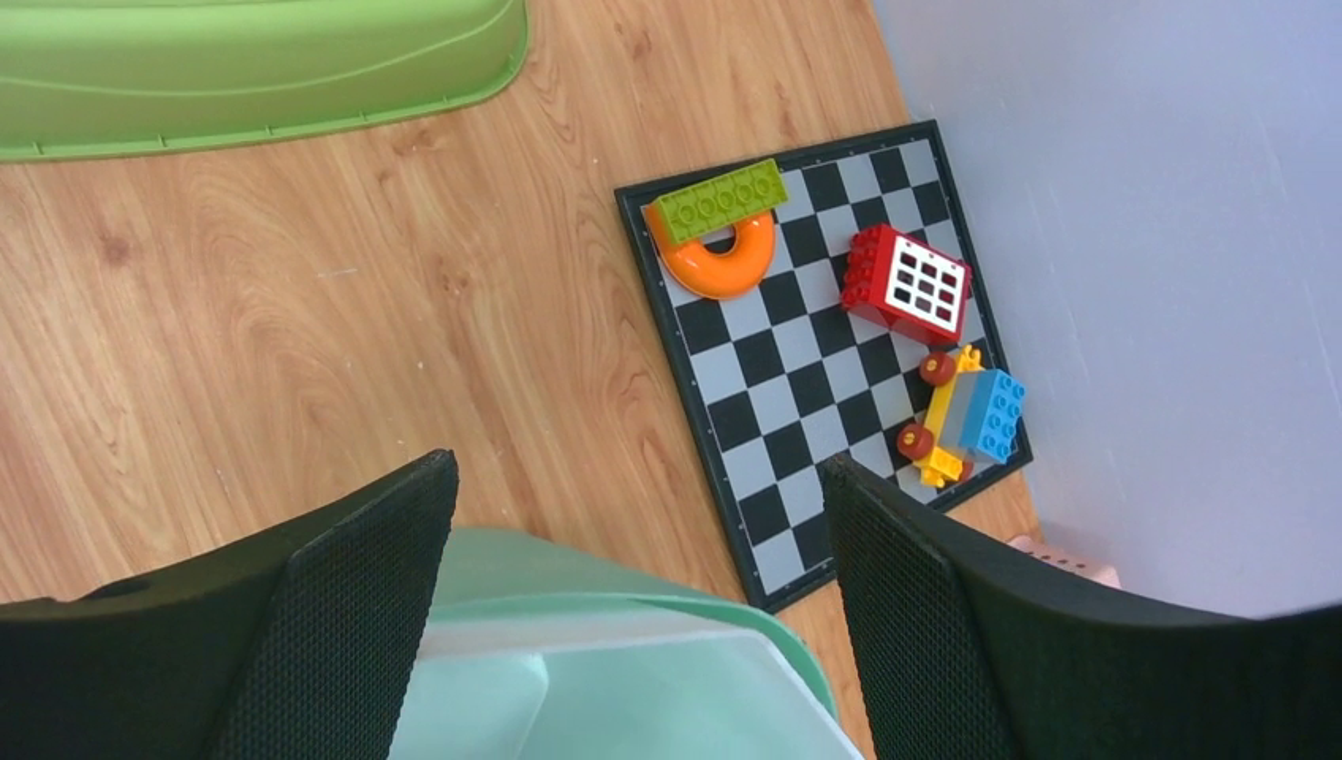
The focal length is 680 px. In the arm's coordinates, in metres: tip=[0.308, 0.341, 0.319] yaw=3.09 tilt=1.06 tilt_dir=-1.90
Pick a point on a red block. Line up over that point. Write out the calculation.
Red block: pixel (906, 284)
Where the gripper would land: (439, 465)
Error right in the image ≈ 0.323 m
Error up in the image ≈ 0.139 m
Image right, in the arm's axes = (cos(yaw), sin(yaw)) = (cos(3.09), sin(3.09)) = (-0.999, 0.052)
Image up, in the arm's axes = (-sin(yaw), cos(yaw)) = (-0.052, -0.999)
Move = error right · image right + error up · image up = 0.323 · (-0.999, 0.052) + 0.139 · (-0.052, -0.999) = (-0.330, -0.122) m
Goal = tip + move = (0.308, 0.341) + (-0.330, -0.122) = (-0.022, 0.219) m
Length of the move = √((-0.330)² + (-0.122)²) = 0.352 m
Lined up before moving (within 0.02 m)? 0.352 ≥ 0.02, so no
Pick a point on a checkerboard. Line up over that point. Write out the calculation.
Checkerboard: pixel (803, 388)
Where the gripper would land: (439, 465)
Error right in the image ≈ 0.253 m
Error up in the image ≈ 0.059 m
Image right, in the arm's axes = (cos(yaw), sin(yaw)) = (cos(3.09), sin(3.09)) = (-0.999, 0.052)
Image up, in the arm's axes = (-sin(yaw), cos(yaw)) = (-0.052, -0.999)
Move = error right · image right + error up · image up = 0.253 · (-0.999, 0.052) + 0.059 · (-0.052, -0.999) = (-0.256, -0.046) m
Goal = tip + move = (0.308, 0.341) + (-0.256, -0.046) = (0.052, 0.295) m
Length of the move = √((-0.256)² + (-0.046)²) = 0.260 m
Lined up before moving (within 0.02 m)? 0.260 ≥ 0.02, so no
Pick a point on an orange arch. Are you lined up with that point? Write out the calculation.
Orange arch: pixel (714, 276)
Where the gripper would land: (439, 465)
Error right in the image ≈ 0.169 m
Error up in the image ≈ 0.130 m
Image right, in the arm's axes = (cos(yaw), sin(yaw)) = (cos(3.09), sin(3.09)) = (-0.999, 0.052)
Image up, in the arm's axes = (-sin(yaw), cos(yaw)) = (-0.052, -0.999)
Move = error right · image right + error up · image up = 0.169 · (-0.999, 0.052) + 0.130 · (-0.052, -0.999) = (-0.176, -0.121) m
Goal = tip + move = (0.308, 0.341) + (-0.176, -0.121) = (0.132, 0.220) m
Length of the move = √((-0.176)² + (-0.121)²) = 0.214 m
Lined up (within 0.02 m)? 0.214 ≥ 0.02, so no
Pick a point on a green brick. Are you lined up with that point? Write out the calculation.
Green brick: pixel (706, 206)
Where the gripper would land: (439, 465)
Error right in the image ≈ 0.154 m
Error up in the image ≈ 0.172 m
Image right, in the arm's axes = (cos(yaw), sin(yaw)) = (cos(3.09), sin(3.09)) = (-0.999, 0.052)
Image up, in the arm's axes = (-sin(yaw), cos(yaw)) = (-0.052, -0.999)
Move = error right · image right + error up · image up = 0.154 · (-0.999, 0.052) + 0.172 · (-0.052, -0.999) = (-0.163, -0.164) m
Goal = tip + move = (0.308, 0.341) + (-0.163, -0.164) = (0.145, 0.177) m
Length of the move = √((-0.163)² + (-0.164)²) = 0.231 m
Lined up (within 0.02 m)? 0.231 ≥ 0.02, so no
